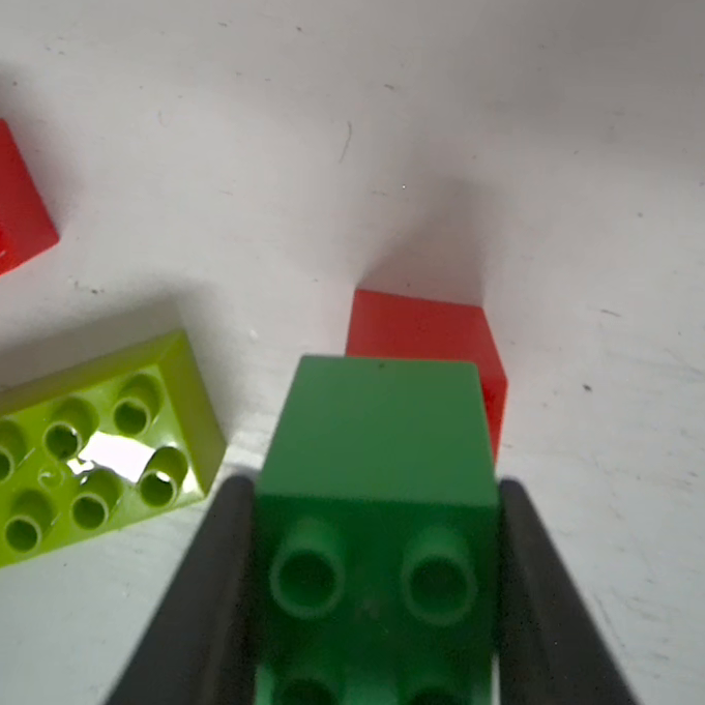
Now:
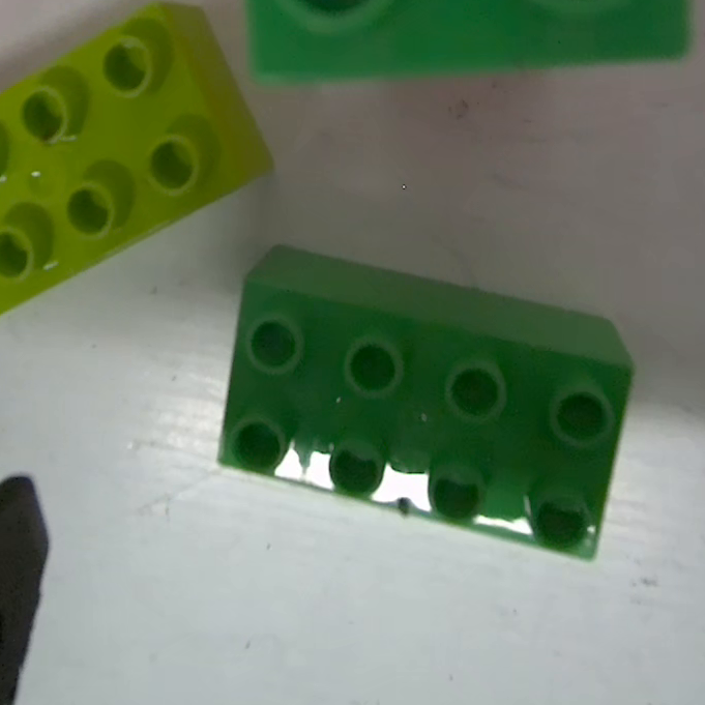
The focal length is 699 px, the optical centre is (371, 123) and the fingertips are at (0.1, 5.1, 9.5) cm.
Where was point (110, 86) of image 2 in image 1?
[117, 430]
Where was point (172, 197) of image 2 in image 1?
[152, 505]
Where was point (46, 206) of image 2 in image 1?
[53, 499]
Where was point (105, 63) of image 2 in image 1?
[115, 413]
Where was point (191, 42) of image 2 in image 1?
[177, 381]
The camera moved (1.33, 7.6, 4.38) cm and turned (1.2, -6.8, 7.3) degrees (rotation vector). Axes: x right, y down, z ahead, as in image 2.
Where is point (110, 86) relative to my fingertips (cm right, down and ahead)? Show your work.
Same point in image 1: (117, 430)
Lens distortion: small
Corrected for the turn = (117, 430) rotated by (-1.2, 6.8, -7.3) degrees = (246, 462)
Shift in y = 462 − 86 = 376 px
Pixels from centre = 462 − 123 = 339 px
Depth = (focal length × move down − pixels from centre × move ahead) / shift = (699 × 7.6 − 339 × 4.38) / 376 = (5312.4 − 1484.82) / 376 = 3827.58 / 376 = 10.2 cm
Right of the camera = (x − centre x) × depth / focal length = (110 − 371) × 10.2 / 699 = -3.8 cm
Down from the camera = (y − centre y) × depth / focal length = (86 − 123) × 10.2 / 699 = -0.5 cm
Offset = (right, down, depth) − fingertips = (-3.8, -0.5, 10.2) − (0.1, 5.1, 9.5) = (-3.9, -5.6, 0.7) cm
Between the fingers? no
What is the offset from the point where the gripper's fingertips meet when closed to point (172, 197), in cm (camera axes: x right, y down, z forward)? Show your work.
Same point in image 1: (152, 505)
Lens distortion: small, but non-square pixels can throw off triangulation
Depth by eye ≈ 11.7 cm
Right of the camera = (x − centre x) × depth / focal length = (172 − 371) × 11.7 / 699 = -3.3 cm
Down from the camera = (y − centre y) × depth / focal length = (197 − 123) × 11.7 / 699 = 1.2 cm
Offset = (right, down, depth) − fingertips = (-3.3, 1.2, 11.7) − (0.1, 5.1, 9.5) = (-3.4, -3.9, 2.2) cm
Between the fingers? no
